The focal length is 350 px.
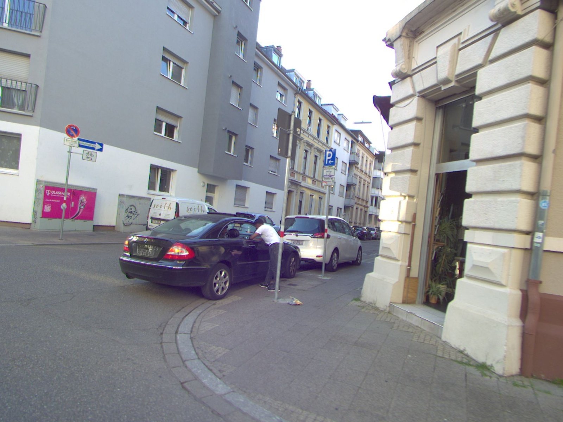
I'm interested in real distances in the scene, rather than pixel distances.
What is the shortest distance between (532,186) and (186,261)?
4.60 metres

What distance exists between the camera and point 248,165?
79.0 feet

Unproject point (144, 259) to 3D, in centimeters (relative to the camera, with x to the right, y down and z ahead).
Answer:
(-220, 75, 551)

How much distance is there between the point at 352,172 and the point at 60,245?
1571 inches

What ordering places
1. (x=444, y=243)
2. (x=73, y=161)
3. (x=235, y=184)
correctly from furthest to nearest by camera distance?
(x=235, y=184), (x=73, y=161), (x=444, y=243)

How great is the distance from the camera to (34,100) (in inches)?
456

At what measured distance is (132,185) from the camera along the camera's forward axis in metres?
15.3

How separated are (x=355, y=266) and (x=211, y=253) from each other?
7998 mm

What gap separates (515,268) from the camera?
3.98m

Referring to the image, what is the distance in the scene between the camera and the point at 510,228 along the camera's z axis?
401 centimetres

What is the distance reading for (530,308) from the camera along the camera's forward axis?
388 centimetres

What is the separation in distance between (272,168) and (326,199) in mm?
12398

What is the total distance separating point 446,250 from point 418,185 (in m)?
1.36

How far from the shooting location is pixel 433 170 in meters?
5.83

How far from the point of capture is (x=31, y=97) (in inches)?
455

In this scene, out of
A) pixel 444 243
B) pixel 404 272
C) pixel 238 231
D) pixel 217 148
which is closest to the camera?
pixel 404 272

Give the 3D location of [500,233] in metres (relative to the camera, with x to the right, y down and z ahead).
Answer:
(2.59, 0.26, 4.18)

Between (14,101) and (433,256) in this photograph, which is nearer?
(433,256)

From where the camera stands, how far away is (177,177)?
58.1ft

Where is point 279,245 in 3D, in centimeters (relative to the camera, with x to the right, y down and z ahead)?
(-5, 66, 681)

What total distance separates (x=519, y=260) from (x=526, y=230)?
34 cm

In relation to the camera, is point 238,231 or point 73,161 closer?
point 238,231

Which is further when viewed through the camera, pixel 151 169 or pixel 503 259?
pixel 151 169
